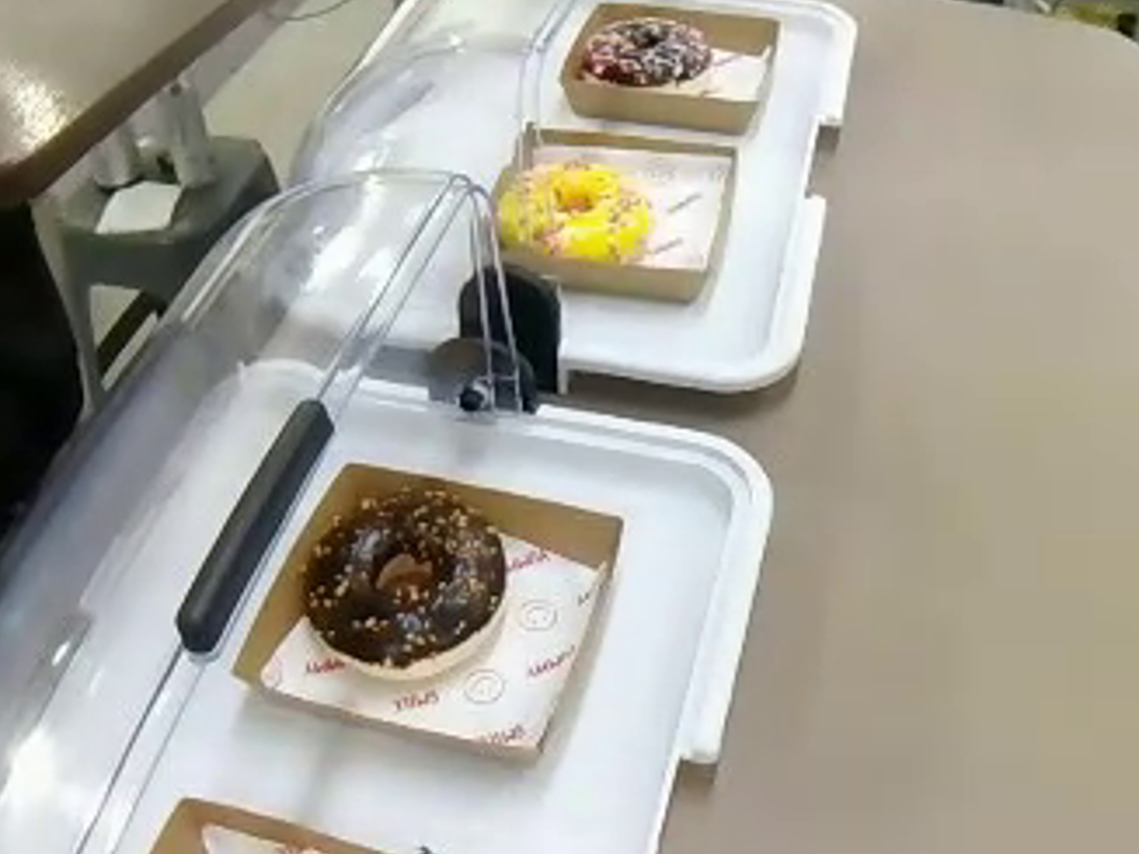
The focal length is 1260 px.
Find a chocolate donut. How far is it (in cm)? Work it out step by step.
Location: (405, 580)
Edge pixels: (339, 651), (477, 513)
Apparent size = √((477 − 339)² + (651 − 513)²) = 195 px
True size ≈ 8.8 cm
Depth = focal length × true size / apparent size = 1260 × 8.8 / 195 = 56.9 cm
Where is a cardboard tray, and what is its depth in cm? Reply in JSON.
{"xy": [740, 33], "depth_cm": 91.6}
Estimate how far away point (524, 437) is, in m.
0.62
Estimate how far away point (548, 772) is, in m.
0.52
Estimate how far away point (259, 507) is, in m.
0.36
